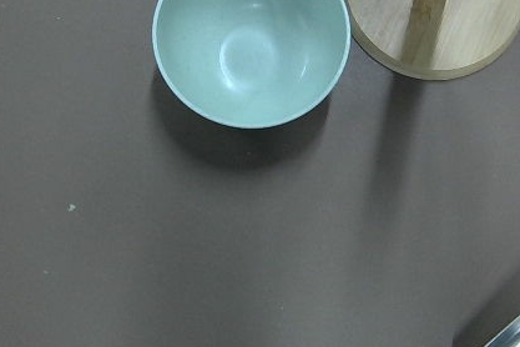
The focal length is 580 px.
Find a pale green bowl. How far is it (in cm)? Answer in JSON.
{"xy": [251, 23], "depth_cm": 43.9}
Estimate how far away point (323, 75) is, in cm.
40.6
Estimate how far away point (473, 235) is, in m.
0.43
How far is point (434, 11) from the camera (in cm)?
44.6
